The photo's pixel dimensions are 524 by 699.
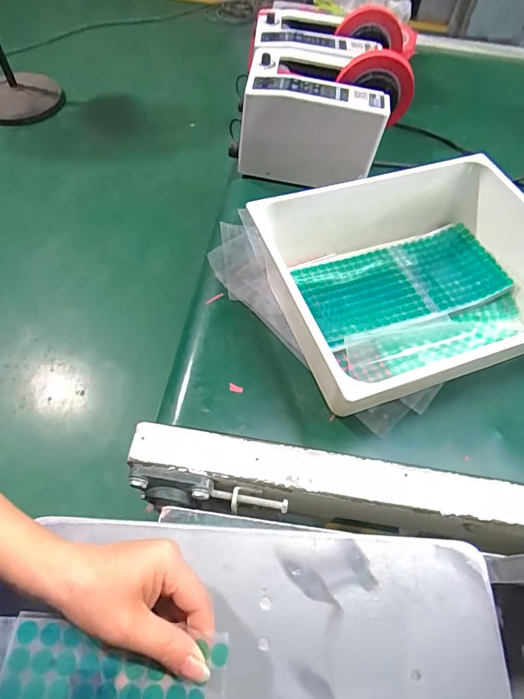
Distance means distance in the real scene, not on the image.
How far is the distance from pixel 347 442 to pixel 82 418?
1.060 meters

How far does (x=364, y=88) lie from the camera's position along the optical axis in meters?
0.641

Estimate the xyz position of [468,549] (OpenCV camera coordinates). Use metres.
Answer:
(0.158, 0.153, 0.325)

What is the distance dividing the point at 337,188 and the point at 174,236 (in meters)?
1.178

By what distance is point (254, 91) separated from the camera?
1.995 feet

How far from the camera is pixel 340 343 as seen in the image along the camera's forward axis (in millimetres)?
536

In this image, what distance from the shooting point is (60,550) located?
25.7 cm

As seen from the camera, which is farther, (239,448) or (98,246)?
(98,246)

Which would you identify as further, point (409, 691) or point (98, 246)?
point (98, 246)

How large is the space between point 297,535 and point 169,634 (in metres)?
0.114

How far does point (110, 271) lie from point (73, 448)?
0.628 meters

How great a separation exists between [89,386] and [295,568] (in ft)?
3.840

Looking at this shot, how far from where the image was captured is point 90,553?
0.842 ft

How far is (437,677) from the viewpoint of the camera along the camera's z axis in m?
0.283

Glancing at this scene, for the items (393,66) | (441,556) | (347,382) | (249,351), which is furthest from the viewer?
(393,66)

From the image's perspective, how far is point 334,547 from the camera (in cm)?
31.6

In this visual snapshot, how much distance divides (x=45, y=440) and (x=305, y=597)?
3.919 feet

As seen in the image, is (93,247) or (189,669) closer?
(189,669)

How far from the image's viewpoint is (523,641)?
0.410 meters

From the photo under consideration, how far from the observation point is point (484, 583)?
12.28 inches

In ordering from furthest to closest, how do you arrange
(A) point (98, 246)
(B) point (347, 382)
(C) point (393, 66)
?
(A) point (98, 246)
(C) point (393, 66)
(B) point (347, 382)

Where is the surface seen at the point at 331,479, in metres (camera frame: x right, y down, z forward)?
(0.076, 0.142, 0.465)

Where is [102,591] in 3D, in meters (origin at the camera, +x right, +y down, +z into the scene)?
(-0.090, 0.136, 0.238)
